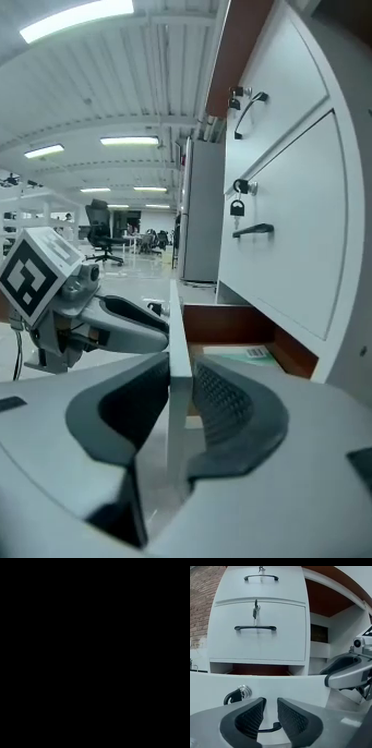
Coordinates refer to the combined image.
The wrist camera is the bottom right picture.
lens-to-spot at pixel x=285, y=629 distance (cm) = 20.9
the spot at pixel x=281, y=680 or the spot at pixel x=227, y=622 farther away = spot at pixel x=227, y=622
real distance the round key lock located at x=245, y=692 to the spot at pixel x=224, y=621 (cm) = 21.3
range to the round key lock located at x=245, y=692 (cm) = 10.0
